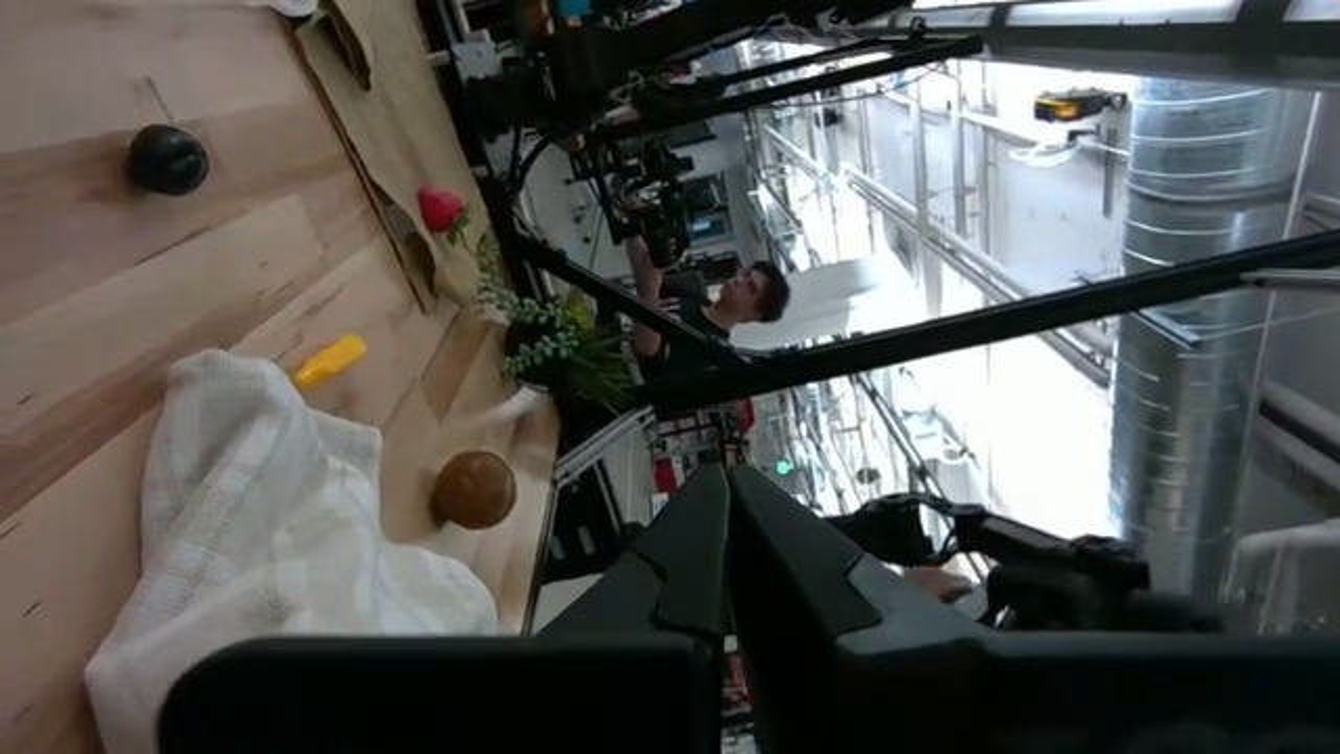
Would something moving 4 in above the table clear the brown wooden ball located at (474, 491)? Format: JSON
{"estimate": true}
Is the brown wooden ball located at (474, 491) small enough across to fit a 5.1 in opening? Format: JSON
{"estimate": true}
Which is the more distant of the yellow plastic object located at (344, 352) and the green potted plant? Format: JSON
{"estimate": "green potted plant"}
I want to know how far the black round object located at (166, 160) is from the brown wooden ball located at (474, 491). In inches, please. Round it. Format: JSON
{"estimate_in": 10}
